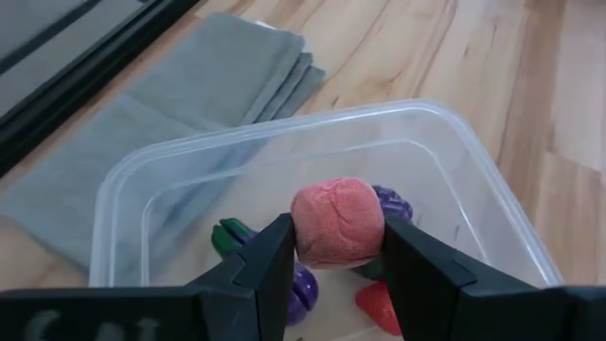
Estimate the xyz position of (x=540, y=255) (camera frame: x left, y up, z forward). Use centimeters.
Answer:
(-9.4, -3.3, 12.2)

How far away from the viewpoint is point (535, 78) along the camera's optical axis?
0.293 meters

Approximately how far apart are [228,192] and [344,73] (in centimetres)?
15.4

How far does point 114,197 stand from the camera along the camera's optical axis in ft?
0.412

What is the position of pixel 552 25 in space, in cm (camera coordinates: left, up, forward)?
(-27.1, 16.3, 33.3)

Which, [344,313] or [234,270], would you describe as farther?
[344,313]

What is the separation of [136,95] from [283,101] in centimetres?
11.8

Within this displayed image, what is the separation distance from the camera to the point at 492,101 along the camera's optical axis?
276 mm

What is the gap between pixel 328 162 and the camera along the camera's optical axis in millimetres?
237

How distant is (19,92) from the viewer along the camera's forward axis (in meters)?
0.233

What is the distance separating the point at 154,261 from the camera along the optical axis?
188 millimetres

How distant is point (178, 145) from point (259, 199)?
3.58 inches

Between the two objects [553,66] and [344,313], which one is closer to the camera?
[344,313]

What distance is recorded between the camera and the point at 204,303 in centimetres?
3.8

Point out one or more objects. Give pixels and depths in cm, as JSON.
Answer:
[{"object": "tupperware", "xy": [283, 128], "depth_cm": 14.8}]

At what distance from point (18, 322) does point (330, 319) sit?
0.562ft

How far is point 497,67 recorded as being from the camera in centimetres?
29.8

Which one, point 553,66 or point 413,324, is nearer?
point 413,324
